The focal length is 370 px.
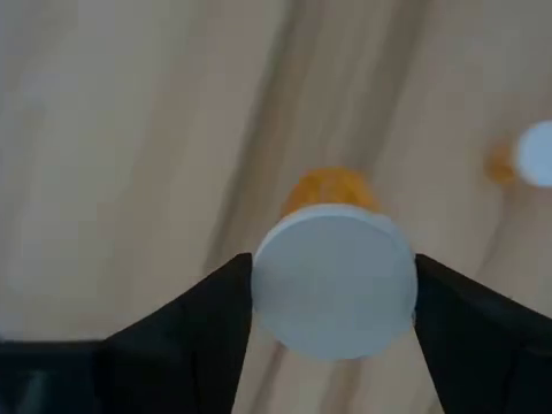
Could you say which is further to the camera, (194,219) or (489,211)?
(489,211)

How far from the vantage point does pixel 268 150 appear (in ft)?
1.13

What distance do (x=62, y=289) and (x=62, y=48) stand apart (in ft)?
0.44

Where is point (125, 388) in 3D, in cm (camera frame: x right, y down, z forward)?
(-1.6, 2.0, 4.1)

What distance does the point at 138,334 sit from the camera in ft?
0.20

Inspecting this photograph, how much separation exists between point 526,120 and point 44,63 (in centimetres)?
35.3

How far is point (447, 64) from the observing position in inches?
12.30

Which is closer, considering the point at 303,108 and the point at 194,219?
the point at 194,219

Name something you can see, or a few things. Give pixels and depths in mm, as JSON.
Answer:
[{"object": "orange bottle", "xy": [332, 276], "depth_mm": 94}]

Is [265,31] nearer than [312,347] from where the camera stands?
No

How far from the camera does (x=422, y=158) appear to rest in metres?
0.32

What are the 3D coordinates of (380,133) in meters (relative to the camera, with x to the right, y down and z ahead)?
(0.093, -0.065, 0.325)

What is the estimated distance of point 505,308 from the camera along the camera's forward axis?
6.9cm

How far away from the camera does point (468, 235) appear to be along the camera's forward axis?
312 millimetres

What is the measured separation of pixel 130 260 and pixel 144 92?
0.09 m

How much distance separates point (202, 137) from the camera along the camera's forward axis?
0.660ft

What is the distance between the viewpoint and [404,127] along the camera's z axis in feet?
1.05

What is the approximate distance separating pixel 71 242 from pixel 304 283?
17.2cm
